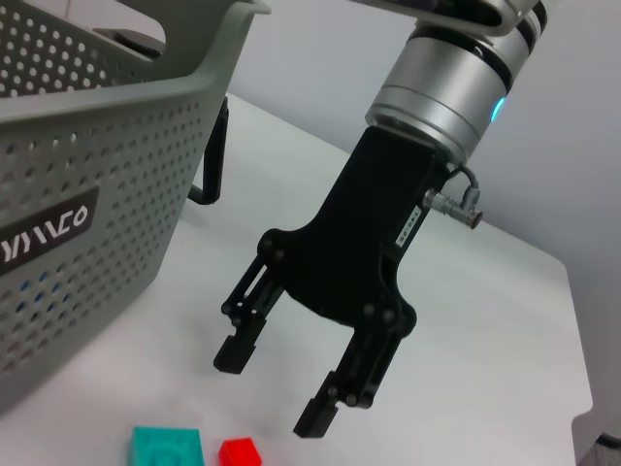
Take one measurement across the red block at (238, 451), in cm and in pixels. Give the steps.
Physical size: about 1.8 cm
Opposite edges: (219, 451), (257, 451)
Apparent size = 257 - 219 = 38 px
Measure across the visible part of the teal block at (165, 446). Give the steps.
Physical size: about 3.2 cm
Opposite edges: (130, 446), (201, 446)
Apparent size = 201 - 130 = 71 px
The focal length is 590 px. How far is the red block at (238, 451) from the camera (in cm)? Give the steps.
Distance from the camera = focal length * physical size / apparent size = 590 * 1.8 / 38 = 27.9 cm
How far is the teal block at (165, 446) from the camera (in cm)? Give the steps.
Distance from the camera = focal length * physical size / apparent size = 590 * 3.2 / 71 = 26.6 cm
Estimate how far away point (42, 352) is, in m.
0.264
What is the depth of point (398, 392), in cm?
39.8
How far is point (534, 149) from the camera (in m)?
0.839
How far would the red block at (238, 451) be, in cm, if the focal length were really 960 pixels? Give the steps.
Distance from the camera = focal length * physical size / apparent size = 960 * 1.8 / 38 = 45.5 cm
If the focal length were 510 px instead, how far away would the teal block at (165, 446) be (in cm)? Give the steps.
Distance from the camera = focal length * physical size / apparent size = 510 * 3.2 / 71 = 23.0 cm
